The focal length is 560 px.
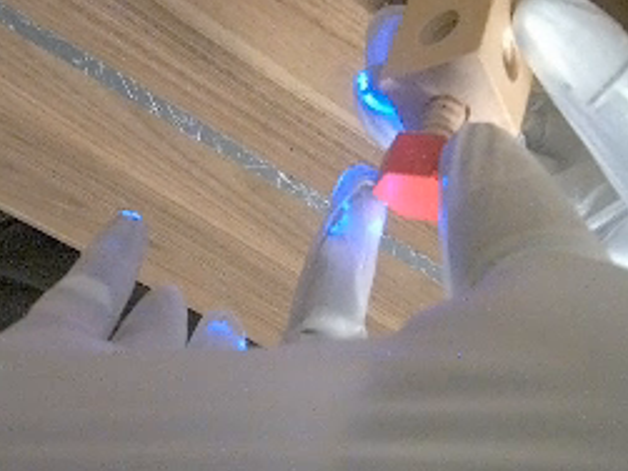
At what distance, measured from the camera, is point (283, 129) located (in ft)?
1.24

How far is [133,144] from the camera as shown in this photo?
422 millimetres

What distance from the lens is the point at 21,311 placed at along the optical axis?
0.53m

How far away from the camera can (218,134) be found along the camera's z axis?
39.3 cm

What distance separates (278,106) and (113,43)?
0.11m

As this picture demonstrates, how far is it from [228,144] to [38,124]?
0.528ft

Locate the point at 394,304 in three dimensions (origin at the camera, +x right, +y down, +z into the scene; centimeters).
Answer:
(6.9, 5.9, 50.3)

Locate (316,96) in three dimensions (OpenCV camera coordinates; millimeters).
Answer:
(-1, -76, 350)

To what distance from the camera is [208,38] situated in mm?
337

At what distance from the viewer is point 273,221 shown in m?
0.45

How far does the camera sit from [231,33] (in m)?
0.33

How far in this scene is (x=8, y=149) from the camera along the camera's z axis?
1.523ft
